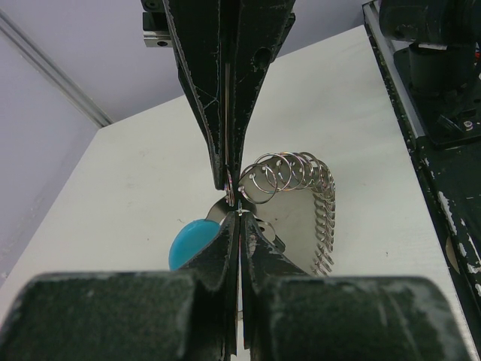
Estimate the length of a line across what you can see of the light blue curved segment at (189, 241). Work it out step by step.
Actual size: about 3.5 cm
Endpoints: (169, 262), (211, 220)
Size in pixels = sqrt((211 - 169)^2 + (262 - 220)^2) = 59 px
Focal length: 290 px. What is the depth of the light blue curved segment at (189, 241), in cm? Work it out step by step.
Depth = focal length * actual size / size in pixels = 290 * 3.5 / 59 = 17.2 cm
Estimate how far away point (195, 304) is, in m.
0.04
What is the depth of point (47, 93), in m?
0.72
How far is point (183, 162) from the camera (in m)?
0.52
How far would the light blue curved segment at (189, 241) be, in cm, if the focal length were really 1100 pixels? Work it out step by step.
Depth = focal length * actual size / size in pixels = 1100 * 3.5 / 59 = 65.3 cm
